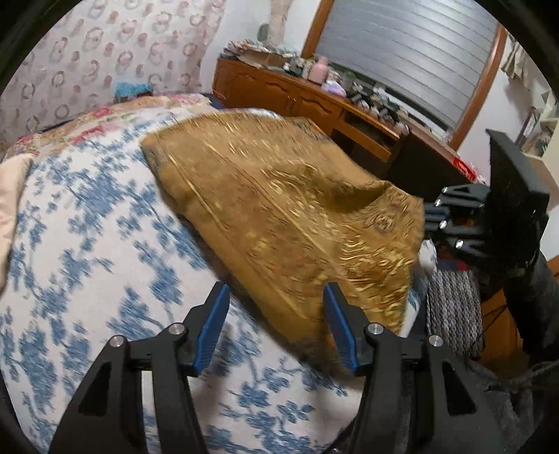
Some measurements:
Q: When you look at this picture and think about how far things are from the camera, which would you say is nearer, the point at (314, 82) or the point at (161, 295)?
A: the point at (161, 295)
Q: Please tell me the depth of the point at (267, 354) as seen from the camera. I need it in centimetres. Spell it out.
A: thirteen centimetres
Q: Which object, the point at (170, 303) or the point at (274, 83), has more distance to the camera?
A: the point at (274, 83)
Q: Could you estimate how far the point at (195, 133) is from the camera in centimetres? Spell it out.
A: twenty-three centimetres
Q: How far away does the point at (392, 280) sit from the point where this was shot in centimetres? Spell it out.
A: fourteen centimetres
